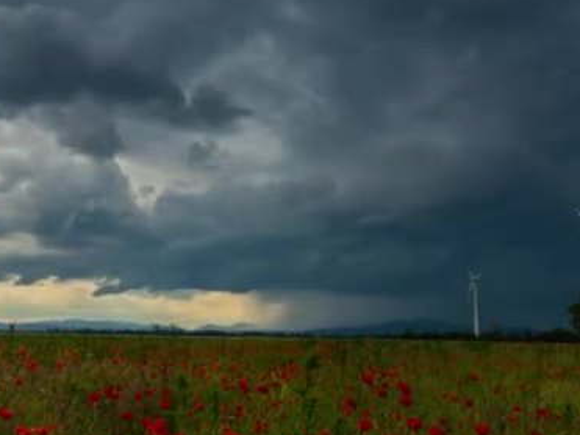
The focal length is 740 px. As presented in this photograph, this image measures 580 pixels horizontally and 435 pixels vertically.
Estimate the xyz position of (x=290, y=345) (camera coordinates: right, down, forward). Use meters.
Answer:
(-0.02, 4.22, 24.55)

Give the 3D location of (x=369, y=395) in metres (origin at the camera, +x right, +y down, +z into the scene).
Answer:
(1.08, 2.44, 10.25)

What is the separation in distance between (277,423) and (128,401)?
7.84 feet

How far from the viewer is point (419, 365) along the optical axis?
1595 cm

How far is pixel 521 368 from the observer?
1604 centimetres

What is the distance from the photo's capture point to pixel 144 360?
15155 millimetres

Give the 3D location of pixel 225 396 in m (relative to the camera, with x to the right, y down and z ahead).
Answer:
(-0.84, 2.35, 9.69)

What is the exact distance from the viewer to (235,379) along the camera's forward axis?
11.2 m

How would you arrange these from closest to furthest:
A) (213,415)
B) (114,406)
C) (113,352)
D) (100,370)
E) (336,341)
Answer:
(213,415) → (114,406) → (100,370) → (113,352) → (336,341)

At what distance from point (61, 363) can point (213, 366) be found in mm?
2535

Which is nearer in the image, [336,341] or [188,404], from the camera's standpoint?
[188,404]

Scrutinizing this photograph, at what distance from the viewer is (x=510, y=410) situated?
8834 mm

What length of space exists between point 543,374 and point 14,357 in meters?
10.3

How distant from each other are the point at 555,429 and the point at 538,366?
8751 millimetres

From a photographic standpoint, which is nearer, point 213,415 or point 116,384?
point 213,415

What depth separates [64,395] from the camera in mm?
8827

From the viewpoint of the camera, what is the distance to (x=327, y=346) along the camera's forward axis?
20715mm

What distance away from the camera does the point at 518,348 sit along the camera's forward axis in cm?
2658

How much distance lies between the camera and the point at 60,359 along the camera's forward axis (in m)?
13.3

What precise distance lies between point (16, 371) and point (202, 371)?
9.96 feet

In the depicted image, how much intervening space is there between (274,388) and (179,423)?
2.36 meters

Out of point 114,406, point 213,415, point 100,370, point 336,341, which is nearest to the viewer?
point 213,415

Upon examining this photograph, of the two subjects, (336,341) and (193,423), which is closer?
(193,423)
